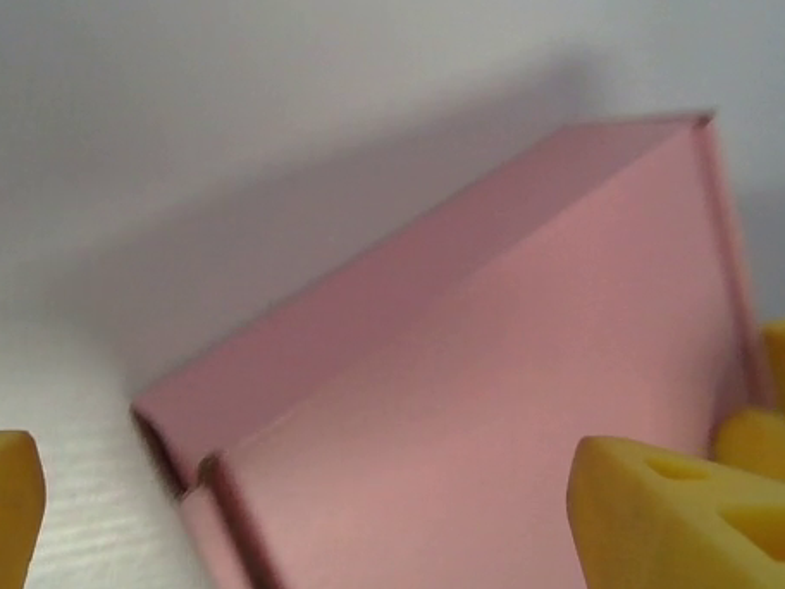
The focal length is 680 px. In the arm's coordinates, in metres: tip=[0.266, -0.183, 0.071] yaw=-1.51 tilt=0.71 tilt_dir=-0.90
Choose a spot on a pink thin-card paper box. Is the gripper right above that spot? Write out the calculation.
Pink thin-card paper box: at (383, 433)
Spot straight below the gripper: (213, 399)
Gap right in the picture: about 0.030 m
Gap up in the picture: about -0.009 m
Picture right, in the arm's axes = (cos(yaw), sin(yaw)) = (cos(-1.51), sin(-1.51)) = (0.061, -0.998)
Picture up, in the arm's axes = (-sin(yaw), cos(yaw)) = (0.998, 0.061)
Move = gap right * picture right + gap up * picture up = 0.030 * (0.061, -0.998) + (-0.009) * (0.998, 0.061) = (-0.007, -0.030) m
Goal = tip + move = (0.266, -0.183) + (-0.007, -0.030) = (0.259, -0.213) m
Length of the move = sqrt((-0.007)^2 + (-0.030)^2) = 0.031 m
Lined up (within 0.02 m)? 0.031 >= 0.02, so no
